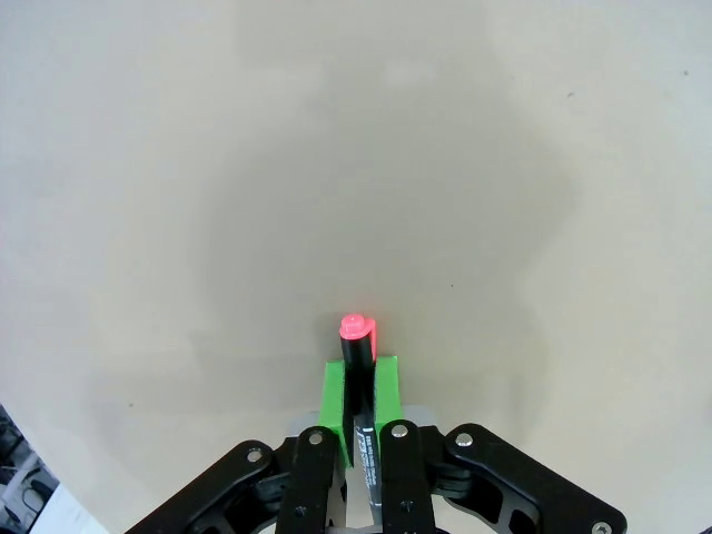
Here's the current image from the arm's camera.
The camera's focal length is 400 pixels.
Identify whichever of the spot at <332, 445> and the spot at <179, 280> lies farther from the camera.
spot at <179, 280>
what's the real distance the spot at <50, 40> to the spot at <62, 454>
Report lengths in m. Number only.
0.258
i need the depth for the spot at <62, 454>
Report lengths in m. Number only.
0.209
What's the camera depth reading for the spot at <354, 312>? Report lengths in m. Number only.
0.149
